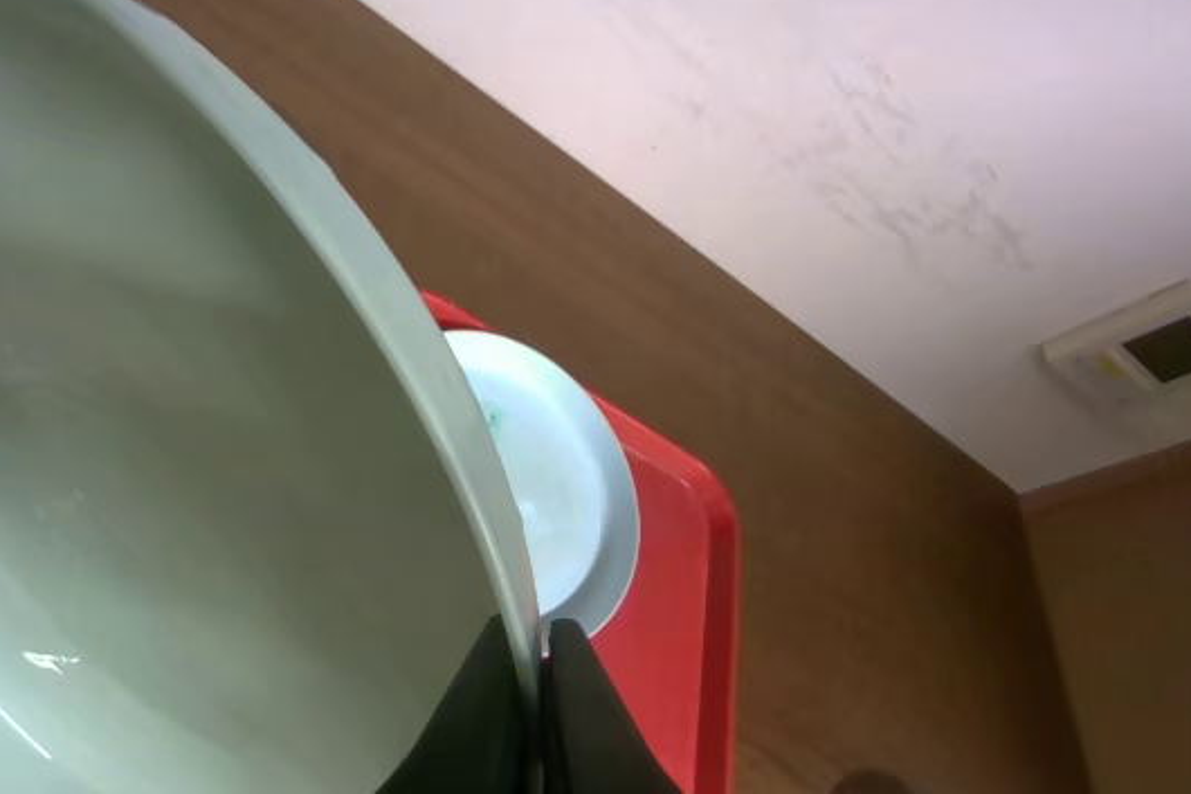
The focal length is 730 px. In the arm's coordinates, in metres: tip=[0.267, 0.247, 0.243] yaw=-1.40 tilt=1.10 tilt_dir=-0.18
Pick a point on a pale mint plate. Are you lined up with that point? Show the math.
Pale mint plate: pixel (86, 435)
Spot straight below the gripper: (430, 686)
Offset right in the image: about -0.057 m
Offset up in the image: about 0.035 m
Image right, in the arm's axes = (cos(yaw), sin(yaw)) = (cos(-1.40), sin(-1.40)) = (0.170, -0.985)
Image up, in the arm's axes = (-sin(yaw), cos(yaw)) = (0.985, 0.170)
Move = offset right * image right + offset up * image up = -0.057 * (0.170, -0.985) + 0.035 * (0.985, 0.170) = (0.025, 0.062) m
Goal = tip + move = (0.267, 0.247) + (0.025, 0.062) = (0.292, 0.309) m
Distance to move = sqrt(0.025^2 + 0.062^2) = 0.067 m
Lined up (within 0.02 m)? 0.067 >= 0.02, so no
